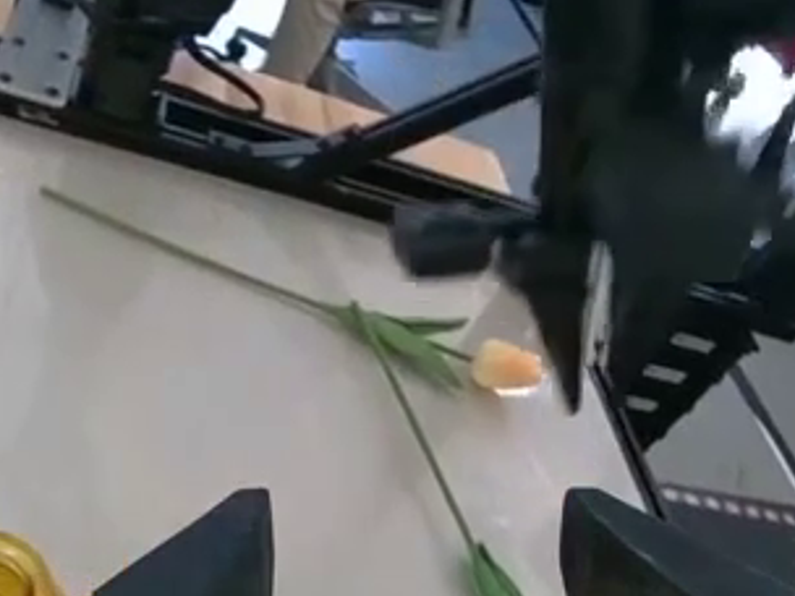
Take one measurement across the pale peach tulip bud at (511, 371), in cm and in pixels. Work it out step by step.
Real size: about 5.0 cm
Endpoints: (475, 357), (541, 383)
Apparent size = sqrt((541 - 475)^2 + (383 - 357)^2) = 71 px
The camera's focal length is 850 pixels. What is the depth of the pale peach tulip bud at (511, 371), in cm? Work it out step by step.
Depth = focal length * real size / apparent size = 850 * 5.0 / 71 = 59.9 cm
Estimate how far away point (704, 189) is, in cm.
30.9
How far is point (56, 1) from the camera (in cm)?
65.5
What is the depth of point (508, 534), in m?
0.49
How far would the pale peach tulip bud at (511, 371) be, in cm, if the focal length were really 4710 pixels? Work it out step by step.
Depth = focal length * real size / apparent size = 4710 * 5.0 / 71 = 331.7 cm
